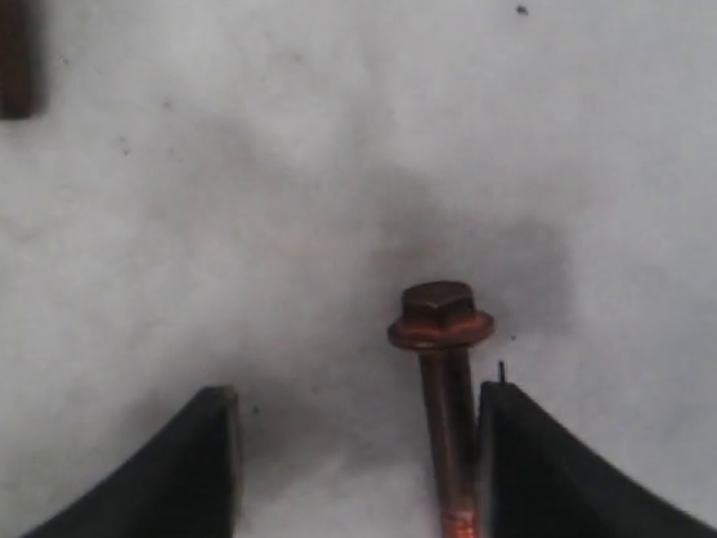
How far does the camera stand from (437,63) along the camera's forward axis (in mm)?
126

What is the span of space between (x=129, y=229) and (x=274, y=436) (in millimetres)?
49

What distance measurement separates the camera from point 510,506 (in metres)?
0.101

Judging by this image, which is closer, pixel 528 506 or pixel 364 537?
pixel 528 506

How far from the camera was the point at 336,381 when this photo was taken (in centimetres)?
12.9

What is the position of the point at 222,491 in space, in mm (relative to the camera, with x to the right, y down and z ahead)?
(-22, 36, 106)

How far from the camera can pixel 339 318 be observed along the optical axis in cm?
12.8

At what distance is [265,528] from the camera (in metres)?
0.129

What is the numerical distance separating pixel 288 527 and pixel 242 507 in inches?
0.42

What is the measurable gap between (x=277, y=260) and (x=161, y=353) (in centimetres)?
2.8

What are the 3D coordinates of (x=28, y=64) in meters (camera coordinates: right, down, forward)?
(-0.056, -0.035, 0.108)

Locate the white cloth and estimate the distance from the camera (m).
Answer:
[648,125], 0.139 m

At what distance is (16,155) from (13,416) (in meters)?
0.046

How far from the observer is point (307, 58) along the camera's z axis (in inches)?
4.70

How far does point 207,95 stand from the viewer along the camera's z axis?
0.116 metres

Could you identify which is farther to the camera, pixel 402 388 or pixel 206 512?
pixel 402 388

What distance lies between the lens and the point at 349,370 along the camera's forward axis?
5.10 inches
